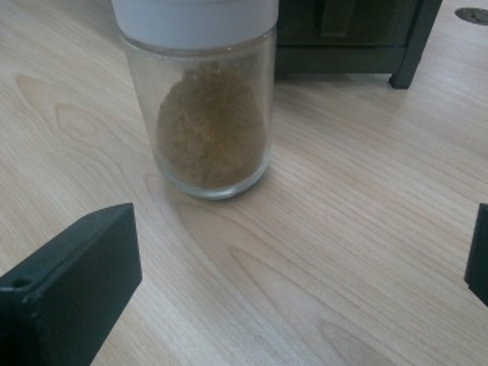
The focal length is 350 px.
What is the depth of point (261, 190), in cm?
19.1
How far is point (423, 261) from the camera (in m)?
0.163
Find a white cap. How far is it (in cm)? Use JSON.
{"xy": [173, 24], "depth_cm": 11.6}
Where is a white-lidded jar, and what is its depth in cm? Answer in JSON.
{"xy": [197, 42], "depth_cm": 12.1}
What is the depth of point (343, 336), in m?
0.137
